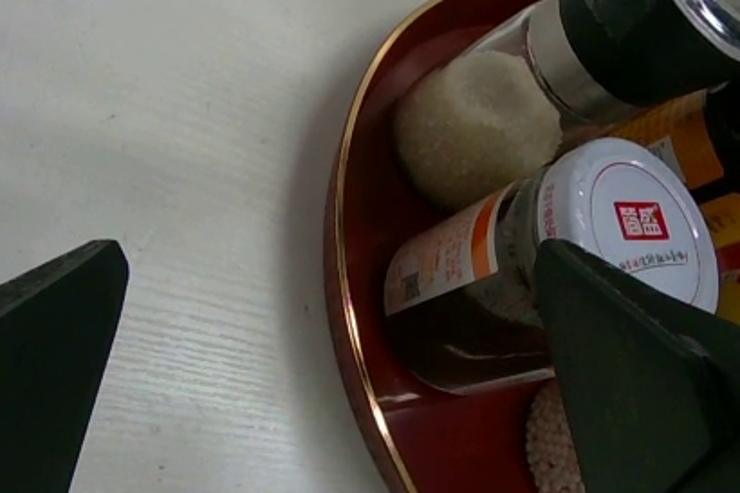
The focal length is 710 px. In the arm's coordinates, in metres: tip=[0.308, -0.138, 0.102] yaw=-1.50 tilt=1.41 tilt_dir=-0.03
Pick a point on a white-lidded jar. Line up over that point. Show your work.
White-lidded jar: at (464, 329)
Going straight down, the gripper lands at: (183, 351)
Error right in the image: about 0.074 m
Error up in the image: about 0.007 m
Image right, in the arm's axes = (cos(yaw), sin(yaw)) = (cos(-1.50), sin(-1.50)) = (0.071, -0.997)
Image up, in the arm's axes = (-sin(yaw), cos(yaw)) = (0.997, 0.071)
Move = error right * image right + error up * image up = 0.074 * (0.071, -0.997) + 0.007 * (0.997, 0.071) = (0.012, -0.073) m
Target = tip + move = (0.308, -0.138) + (0.012, -0.073) = (0.320, -0.211) m
Length of the move = sqrt(0.012^2 + (-0.073)^2) = 0.074 m
Already lined up (within 0.02 m)? 0.074 >= 0.02, so no
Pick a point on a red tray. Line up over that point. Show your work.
Red tray: at (448, 452)
Going straight down, the gripper lands at: (183, 351)
Error right in the image: about 0.098 m
Error up in the image: about -0.023 m
Image right, in the arm's axes = (cos(yaw), sin(yaw)) = (cos(-1.50), sin(-1.50)) = (0.071, -0.997)
Image up, in the arm's axes = (-sin(yaw), cos(yaw)) = (0.997, 0.071)
Move = error right * image right + error up * image up = 0.098 * (0.071, -0.997) + (-0.023) * (0.997, 0.071) = (-0.016, -0.099) m
Target = tip + move = (0.308, -0.138) + (-0.016, -0.099) = (0.292, -0.237) m
Length of the move = sqrt((-0.016)^2 + (-0.099)^2) = 0.100 m
Already lined up (within 0.02 m)? 0.100 >= 0.02, so no
